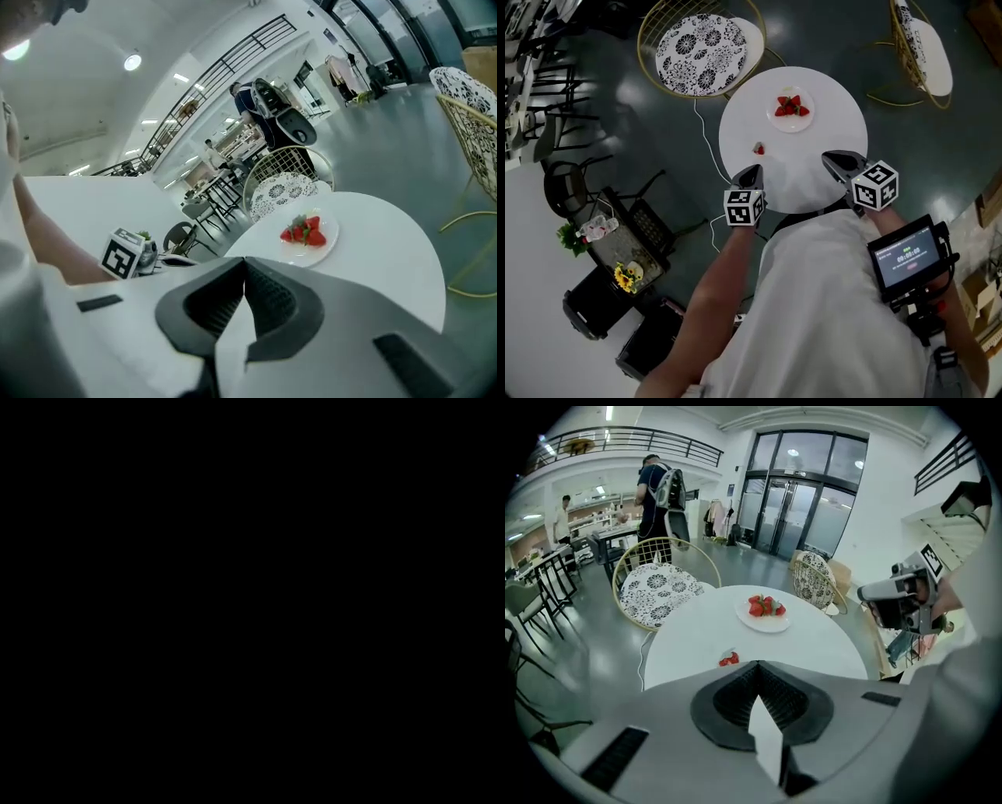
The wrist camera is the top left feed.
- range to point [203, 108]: 390.6 centimeters
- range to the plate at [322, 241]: 23.9 centimeters
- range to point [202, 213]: 223.3 centimeters
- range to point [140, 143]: 487.1 centimeters
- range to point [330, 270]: 19.7 centimeters
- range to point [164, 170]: 516.4 centimeters
